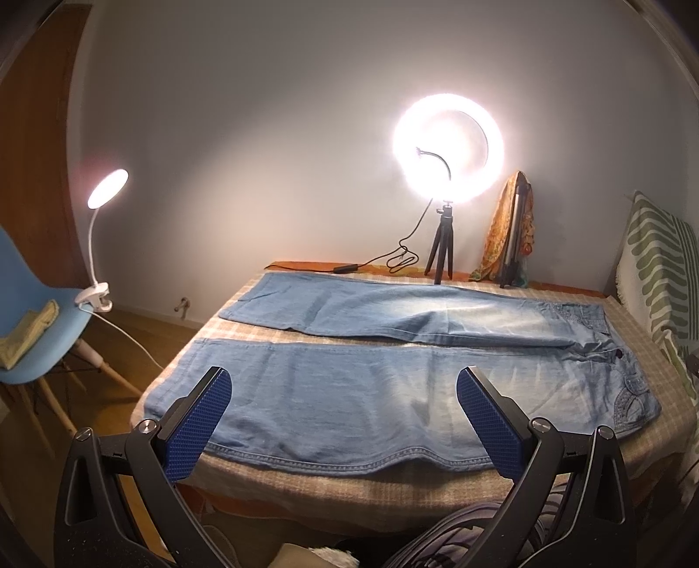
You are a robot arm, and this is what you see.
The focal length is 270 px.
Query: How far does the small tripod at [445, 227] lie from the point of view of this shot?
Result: Around 60.6 cm.
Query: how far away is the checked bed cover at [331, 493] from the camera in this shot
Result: 22.8 cm.
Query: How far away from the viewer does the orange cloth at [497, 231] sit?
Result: Around 62.0 cm.
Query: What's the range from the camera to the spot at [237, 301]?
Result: Roughly 57.9 cm.
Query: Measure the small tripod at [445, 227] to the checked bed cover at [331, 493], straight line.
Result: approx 58.6 cm
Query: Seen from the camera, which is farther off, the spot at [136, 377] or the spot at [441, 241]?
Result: The spot at [136, 377] is further away.
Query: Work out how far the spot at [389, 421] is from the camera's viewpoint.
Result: The camera is 30.9 cm from the spot at [389, 421].
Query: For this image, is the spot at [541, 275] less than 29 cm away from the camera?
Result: no
